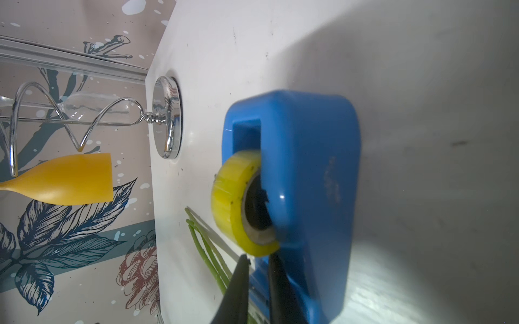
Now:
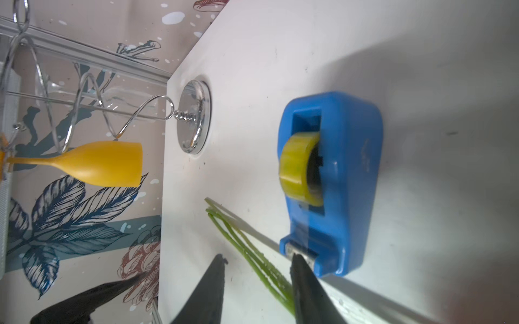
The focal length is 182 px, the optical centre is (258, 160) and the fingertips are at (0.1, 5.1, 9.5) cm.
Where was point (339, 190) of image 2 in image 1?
[293, 237]
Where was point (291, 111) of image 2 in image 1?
[231, 121]
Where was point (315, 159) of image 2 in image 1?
[258, 193]
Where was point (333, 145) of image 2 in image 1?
[277, 173]
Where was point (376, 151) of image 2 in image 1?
[349, 170]
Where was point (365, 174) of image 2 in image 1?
[333, 207]
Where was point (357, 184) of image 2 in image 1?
[321, 225]
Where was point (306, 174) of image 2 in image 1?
[243, 216]
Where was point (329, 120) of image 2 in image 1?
[270, 137]
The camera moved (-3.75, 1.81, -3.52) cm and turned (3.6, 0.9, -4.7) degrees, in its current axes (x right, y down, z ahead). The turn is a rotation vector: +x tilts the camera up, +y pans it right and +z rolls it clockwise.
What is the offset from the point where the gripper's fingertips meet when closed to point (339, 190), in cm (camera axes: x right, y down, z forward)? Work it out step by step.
Match in image 1: (293, 237)
Lens distortion: small
Corrected for the turn = (293, 237) rotated by (-3.6, -0.9, 4.7) degrees = (284, 253)
Parallax in y = 253 - 190 = 63 px
Pixels from centre = 253 - 160 = 93 px
Depth = (focal length × move down - pixels from centre × move ahead) / parallax = (182 × 1.81 - 93 × (-3.52)) / 63 = (329.42 - (-327.36)) / 63 = 656.78 / 63 = 10.4 cm
Right of the camera = (x - centre x) × depth / focal length = (339 - 258) × 10.4 / 182 = 4.6 cm
Down from the camera = (y - centre y) × depth / focal length = (190 - 160) × 10.4 / 182 = 1.7 cm
From the fingertips = (right, down, depth) - fingertips = (4.6, 1.7, 10.4) - (0.1, 5.1, 9.5) = (4.5, -3.4, 0.9) cm
If I closed now, would that point be between the fingertips? no
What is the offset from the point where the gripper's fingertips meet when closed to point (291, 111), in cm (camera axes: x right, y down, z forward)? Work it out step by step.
Match in image 1: (231, 121)
Lens distortion: small
Corrected for the turn = (231, 121) rotated by (-3.6, -0.9, 4.7) degrees = (231, 131)
Parallax in x = 231 - 291 = -60 px
Pixels from centre = 231 - 258 = -27 px
Depth = (focal length × move right - pixels from centre × move ahead) / parallax = (182 × (-3.75) - (-27) × (-3.52)) / (-60) = (-682.5 - 95.04) / (-60) = -777.54 / (-60) = 13.0 cm
Right of the camera ≈ 2.4 cm
Down from the camera ≈ -3.2 cm
From the fingertips = (right, down, depth) - fingertips = (2.4, -3.2, 13.0) - (0.1, 5.1, 9.5) = (2.3, -8.3, 3.5) cm
If I closed now, would that point be between the fingertips? no
